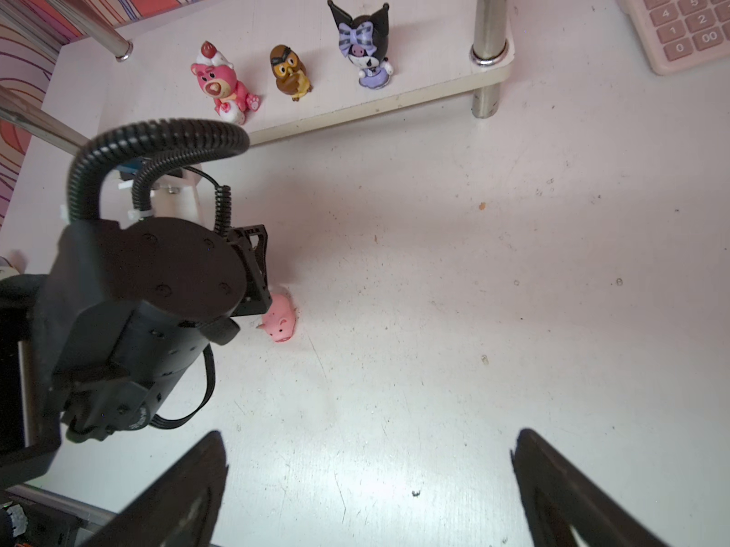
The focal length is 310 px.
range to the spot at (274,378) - 32.9 centimetres
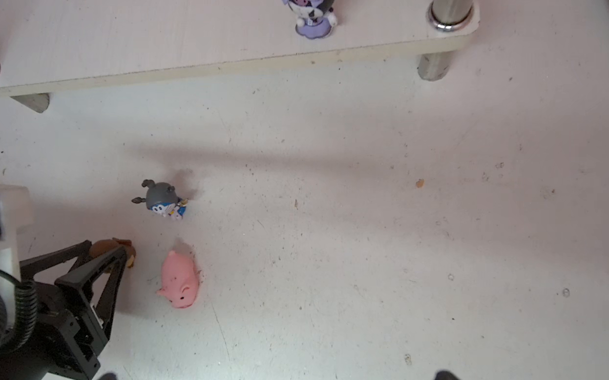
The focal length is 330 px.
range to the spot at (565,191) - 28.6 centimetres
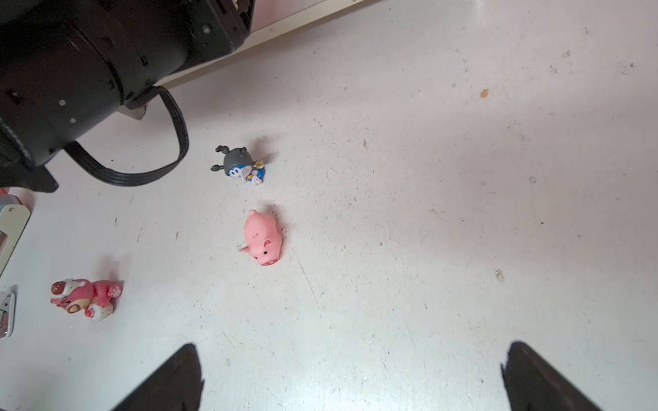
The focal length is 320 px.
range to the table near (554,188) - 22.7 centimetres
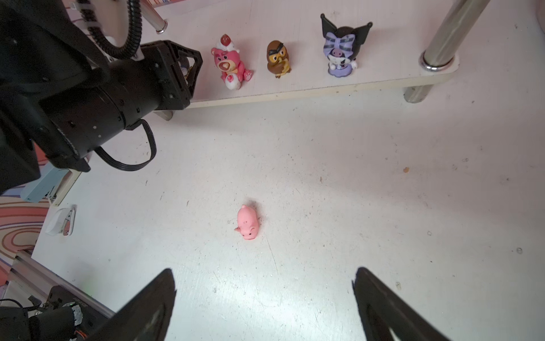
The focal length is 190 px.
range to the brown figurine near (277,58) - 25.5 centimetres
